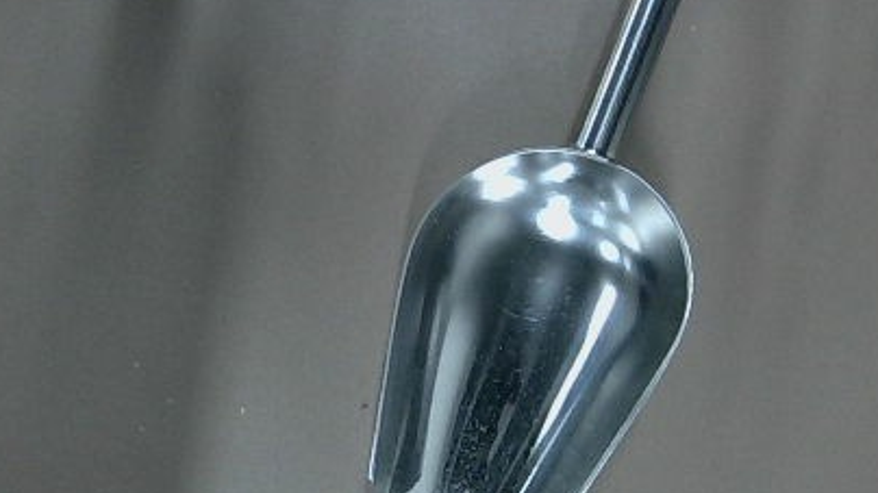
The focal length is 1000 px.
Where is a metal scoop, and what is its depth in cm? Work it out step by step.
Pixel: (544, 296)
Edge pixels: (481, 165), (689, 269)
Size in the image = sqrt((689 - 481)^2 + (269 - 165)^2) = 233 px
Physical size ≈ 7.8 cm
Depth = focal length * physical size / size in the image = 1000 * 7.8 / 233 = 33.5 cm
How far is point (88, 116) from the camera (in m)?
0.380
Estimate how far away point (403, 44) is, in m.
0.384
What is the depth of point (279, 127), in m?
0.382
